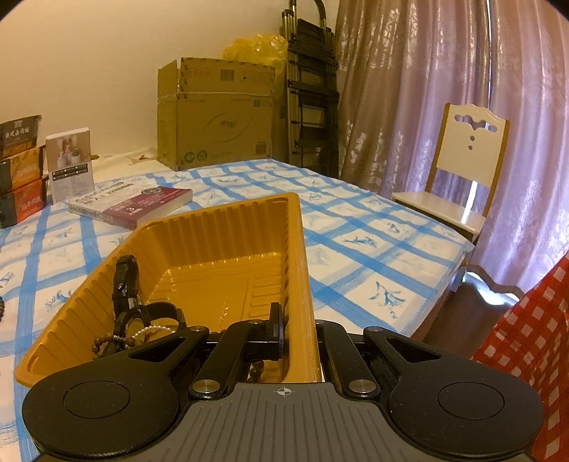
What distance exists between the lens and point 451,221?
0.85m

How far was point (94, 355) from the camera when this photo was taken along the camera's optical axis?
15.3 cm

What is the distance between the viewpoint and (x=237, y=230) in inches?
11.54

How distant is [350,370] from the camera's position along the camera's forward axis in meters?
0.06

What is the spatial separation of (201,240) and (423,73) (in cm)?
155.1

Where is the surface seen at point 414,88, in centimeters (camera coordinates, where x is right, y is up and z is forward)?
(73.9, 89.6, 118.8)

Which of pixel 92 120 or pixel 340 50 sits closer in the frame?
pixel 92 120

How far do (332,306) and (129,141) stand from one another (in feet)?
4.07

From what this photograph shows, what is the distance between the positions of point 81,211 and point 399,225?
0.69m

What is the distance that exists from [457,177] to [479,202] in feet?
0.58

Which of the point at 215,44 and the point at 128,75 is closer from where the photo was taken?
the point at 128,75

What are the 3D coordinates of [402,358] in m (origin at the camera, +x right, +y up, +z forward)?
(0.032, -0.030, 0.062)

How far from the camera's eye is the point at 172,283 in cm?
28.2

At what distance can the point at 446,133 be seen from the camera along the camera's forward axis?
3.531ft

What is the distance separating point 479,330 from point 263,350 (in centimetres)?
135.3

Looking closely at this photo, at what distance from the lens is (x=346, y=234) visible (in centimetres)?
47.3

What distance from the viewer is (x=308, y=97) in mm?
1474

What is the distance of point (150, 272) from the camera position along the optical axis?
11.26 inches

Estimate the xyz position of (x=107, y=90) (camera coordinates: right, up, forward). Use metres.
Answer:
(-0.812, 0.717, 0.861)

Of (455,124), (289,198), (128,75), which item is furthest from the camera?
(455,124)

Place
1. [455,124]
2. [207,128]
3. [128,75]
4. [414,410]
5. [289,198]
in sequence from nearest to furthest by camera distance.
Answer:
[414,410] < [289,198] < [207,128] < [128,75] < [455,124]

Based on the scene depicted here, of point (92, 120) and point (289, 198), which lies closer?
point (289, 198)

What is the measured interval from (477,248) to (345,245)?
1211 millimetres
